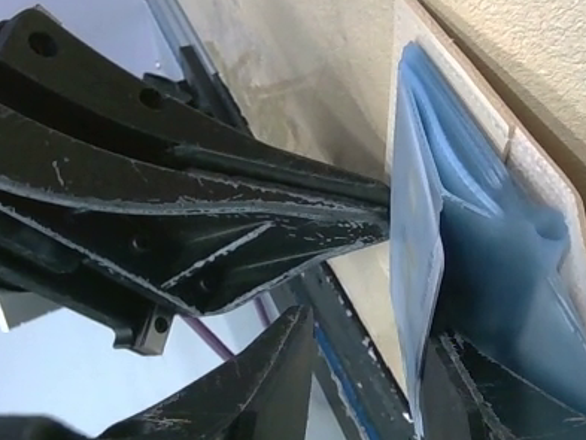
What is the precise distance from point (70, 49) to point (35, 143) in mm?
33

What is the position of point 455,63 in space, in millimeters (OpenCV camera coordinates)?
(36, -35, 128)

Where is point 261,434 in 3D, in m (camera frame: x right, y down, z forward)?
(-0.004, 0.028, 0.076)

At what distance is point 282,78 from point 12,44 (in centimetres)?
12.9

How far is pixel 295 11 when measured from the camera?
232mm

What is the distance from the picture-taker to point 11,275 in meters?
0.18

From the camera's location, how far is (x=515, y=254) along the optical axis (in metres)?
0.11

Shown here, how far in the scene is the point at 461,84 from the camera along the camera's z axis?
0.418 feet

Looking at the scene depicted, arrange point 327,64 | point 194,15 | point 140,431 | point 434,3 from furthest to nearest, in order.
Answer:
point 194,15, point 327,64, point 434,3, point 140,431

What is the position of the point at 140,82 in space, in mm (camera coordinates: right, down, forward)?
(-45, -41, 183)

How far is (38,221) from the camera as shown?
0.17 metres

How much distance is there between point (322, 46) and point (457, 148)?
4.32 inches

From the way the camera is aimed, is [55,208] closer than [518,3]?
No

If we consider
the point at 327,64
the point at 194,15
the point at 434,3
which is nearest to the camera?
the point at 434,3

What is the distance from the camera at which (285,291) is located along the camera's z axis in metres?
0.38

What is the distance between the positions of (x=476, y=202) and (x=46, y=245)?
12.5 cm

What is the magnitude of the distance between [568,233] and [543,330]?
0.061 feet

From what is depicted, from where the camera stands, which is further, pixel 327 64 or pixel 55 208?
pixel 327 64

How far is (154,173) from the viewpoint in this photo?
6.66 inches

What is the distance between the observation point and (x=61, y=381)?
2443mm

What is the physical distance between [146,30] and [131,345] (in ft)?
1.75

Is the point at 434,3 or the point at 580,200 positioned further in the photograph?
the point at 434,3

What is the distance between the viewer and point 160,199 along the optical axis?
16.6 centimetres
